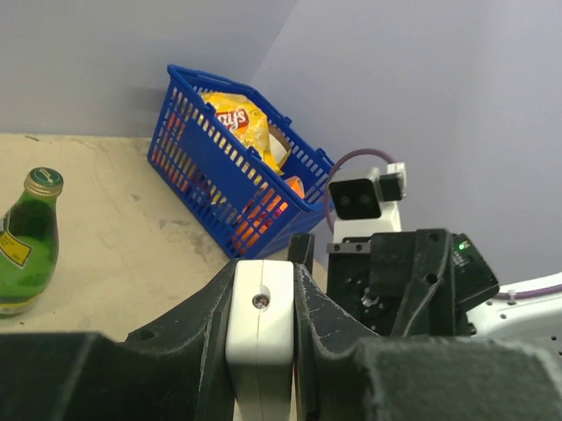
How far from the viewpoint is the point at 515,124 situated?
63.3 cm

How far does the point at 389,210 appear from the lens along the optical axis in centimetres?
29.2

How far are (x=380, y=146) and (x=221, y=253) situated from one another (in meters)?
0.420

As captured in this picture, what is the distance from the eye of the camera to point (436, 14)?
2.212 feet

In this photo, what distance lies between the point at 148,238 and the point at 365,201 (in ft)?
1.375

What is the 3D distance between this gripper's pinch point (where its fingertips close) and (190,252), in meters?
0.495

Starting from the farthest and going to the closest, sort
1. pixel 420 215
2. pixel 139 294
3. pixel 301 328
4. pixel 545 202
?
pixel 420 215
pixel 545 202
pixel 139 294
pixel 301 328

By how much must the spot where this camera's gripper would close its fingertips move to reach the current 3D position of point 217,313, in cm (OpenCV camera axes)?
(-1.0, 0.2, -6.0)

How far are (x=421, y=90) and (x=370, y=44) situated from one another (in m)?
0.158

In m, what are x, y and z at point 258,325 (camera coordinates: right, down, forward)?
(-0.008, 0.033, 0.099)

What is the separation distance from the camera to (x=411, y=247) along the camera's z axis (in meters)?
0.254

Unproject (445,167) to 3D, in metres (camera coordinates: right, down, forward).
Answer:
(0.330, -0.094, 0.706)

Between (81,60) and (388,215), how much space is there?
56.9 cm

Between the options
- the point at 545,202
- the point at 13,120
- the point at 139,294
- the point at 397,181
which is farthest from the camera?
the point at 545,202

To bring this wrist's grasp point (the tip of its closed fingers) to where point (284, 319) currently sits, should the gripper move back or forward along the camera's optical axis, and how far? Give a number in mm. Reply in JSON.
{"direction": "back", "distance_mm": 47}

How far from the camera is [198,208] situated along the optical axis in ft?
2.234

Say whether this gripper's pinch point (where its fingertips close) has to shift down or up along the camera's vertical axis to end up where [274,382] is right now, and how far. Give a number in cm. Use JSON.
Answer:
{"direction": "down", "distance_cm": 2.7}

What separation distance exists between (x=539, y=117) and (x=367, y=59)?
14.02 inches

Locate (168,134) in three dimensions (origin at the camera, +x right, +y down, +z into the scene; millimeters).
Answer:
(-235, -156, 678)

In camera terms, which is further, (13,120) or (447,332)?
(13,120)

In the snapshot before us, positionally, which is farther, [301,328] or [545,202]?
[545,202]

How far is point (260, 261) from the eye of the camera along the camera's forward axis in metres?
0.118

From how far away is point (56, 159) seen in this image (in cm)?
58.3

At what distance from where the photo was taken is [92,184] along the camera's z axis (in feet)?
1.937

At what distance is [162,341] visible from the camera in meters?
0.068

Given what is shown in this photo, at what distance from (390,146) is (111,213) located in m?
0.575

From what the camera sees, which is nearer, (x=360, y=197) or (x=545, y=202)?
(x=360, y=197)
